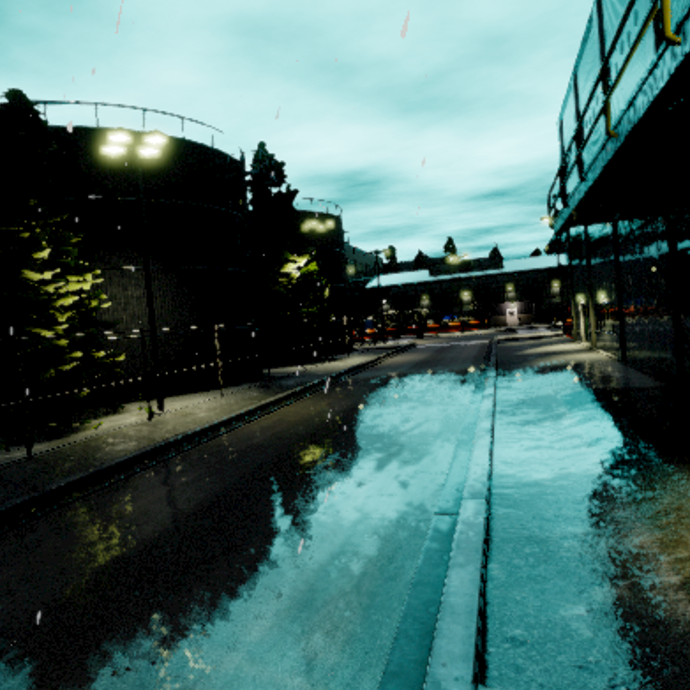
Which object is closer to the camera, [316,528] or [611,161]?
[316,528]

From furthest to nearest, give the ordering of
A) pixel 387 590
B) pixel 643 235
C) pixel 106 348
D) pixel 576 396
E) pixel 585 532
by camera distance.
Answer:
pixel 106 348
pixel 643 235
pixel 576 396
pixel 585 532
pixel 387 590

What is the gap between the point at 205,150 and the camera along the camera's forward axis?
27.9 meters

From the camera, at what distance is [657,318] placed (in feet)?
64.2

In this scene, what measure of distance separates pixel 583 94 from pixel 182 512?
3047cm

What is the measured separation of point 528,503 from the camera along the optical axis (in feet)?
29.7

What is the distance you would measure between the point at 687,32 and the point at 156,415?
18.5 meters

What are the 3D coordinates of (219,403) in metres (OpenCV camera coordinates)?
(-5.12, 2.34, 22.35)

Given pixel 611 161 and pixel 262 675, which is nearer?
pixel 262 675

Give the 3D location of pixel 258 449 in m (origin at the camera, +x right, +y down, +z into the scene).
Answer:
(-2.14, 2.52, 13.52)

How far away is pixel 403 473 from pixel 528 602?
4.55 metres

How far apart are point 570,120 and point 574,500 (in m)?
32.5

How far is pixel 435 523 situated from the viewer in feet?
25.3

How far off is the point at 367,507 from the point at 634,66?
18.8 m

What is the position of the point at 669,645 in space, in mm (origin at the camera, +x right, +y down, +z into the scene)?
(2768, 2587, 5114)

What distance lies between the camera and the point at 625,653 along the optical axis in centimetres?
509

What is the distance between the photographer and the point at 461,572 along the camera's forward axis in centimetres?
571

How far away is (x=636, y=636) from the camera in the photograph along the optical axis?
534 cm

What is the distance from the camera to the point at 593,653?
511cm

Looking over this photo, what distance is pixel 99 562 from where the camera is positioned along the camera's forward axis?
721 cm

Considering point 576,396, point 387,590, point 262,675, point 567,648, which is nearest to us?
point 262,675

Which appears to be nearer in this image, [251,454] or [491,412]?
[251,454]

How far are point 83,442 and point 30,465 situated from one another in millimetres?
2469
